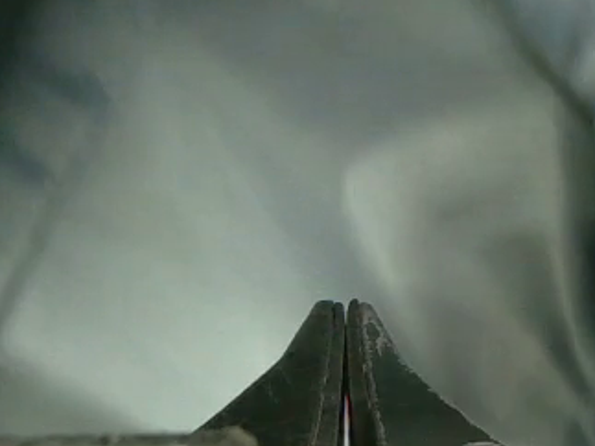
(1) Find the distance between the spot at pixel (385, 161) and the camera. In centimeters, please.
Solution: Looks like 19.6 centimeters.
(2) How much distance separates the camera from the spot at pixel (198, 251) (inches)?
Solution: 9.0 inches, roughly.
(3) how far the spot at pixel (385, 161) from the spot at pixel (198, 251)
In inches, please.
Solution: 2.7 inches
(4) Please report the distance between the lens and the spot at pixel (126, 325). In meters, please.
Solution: About 0.236 meters from the camera.
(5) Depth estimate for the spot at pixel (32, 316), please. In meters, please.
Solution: It's about 0.243 meters away.
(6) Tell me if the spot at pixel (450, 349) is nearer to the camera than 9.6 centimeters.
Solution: No
